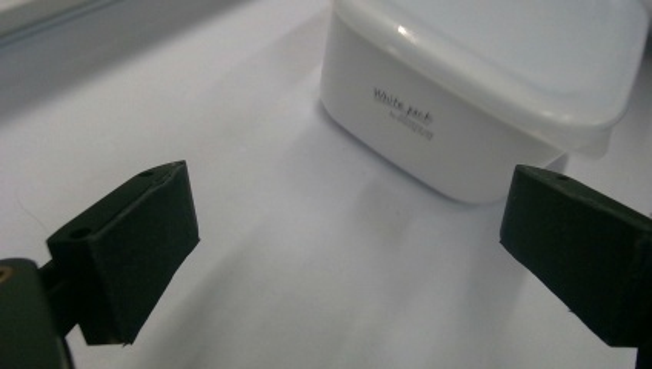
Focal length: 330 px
Operator: Quick one: depth of point (263, 89)?
Options: 25 cm | 38 cm | 12 cm | 17 cm
Robot: 17 cm
Operator: What's the camera depth reading for point (206, 265)?
Options: 12 cm | 18 cm
Robot: 12 cm
Operator: Point (635, 148) nearer to the lens than point (29, 69)?
Options: Yes | No
Robot: No
